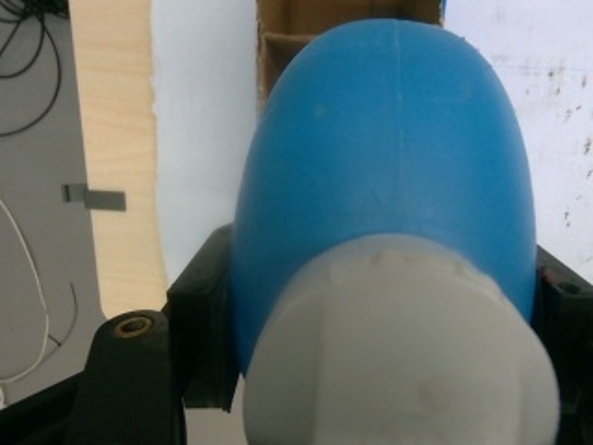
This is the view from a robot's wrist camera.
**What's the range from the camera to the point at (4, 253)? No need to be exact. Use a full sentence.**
Relative to the camera, the point at (4, 253) sits at a depth of 1347 mm.

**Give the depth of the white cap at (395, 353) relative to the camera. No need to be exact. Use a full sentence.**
The distance between the lens and the white cap at (395, 353) is 53 mm.

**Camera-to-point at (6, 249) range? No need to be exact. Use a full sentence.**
From the lens, the point at (6, 249) is about 1341 mm away.

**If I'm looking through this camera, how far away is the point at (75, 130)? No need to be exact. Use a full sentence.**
The point at (75, 130) has a depth from the camera of 1204 mm.

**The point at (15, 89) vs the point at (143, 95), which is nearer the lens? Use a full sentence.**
Comparing how far the point at (15, 89) and the point at (143, 95) are from the camera, the nearer is the point at (143, 95).

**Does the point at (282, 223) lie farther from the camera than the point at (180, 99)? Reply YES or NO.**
NO

